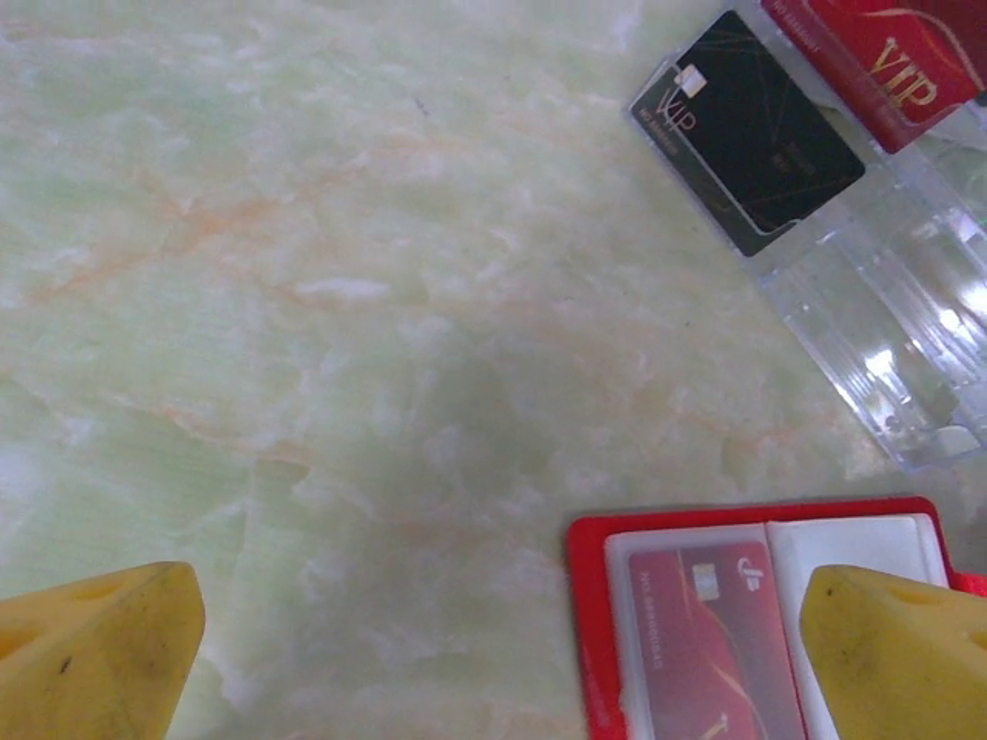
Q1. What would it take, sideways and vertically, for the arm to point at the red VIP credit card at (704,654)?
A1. 63mm right and 94mm down to line up with the red VIP credit card at (704,654).

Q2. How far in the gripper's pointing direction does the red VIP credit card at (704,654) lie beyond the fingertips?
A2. 51mm ahead.

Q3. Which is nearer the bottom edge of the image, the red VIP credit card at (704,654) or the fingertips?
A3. The red VIP credit card at (704,654) is nearer the bottom of the image than the fingertips.

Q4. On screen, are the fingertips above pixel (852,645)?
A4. Yes.

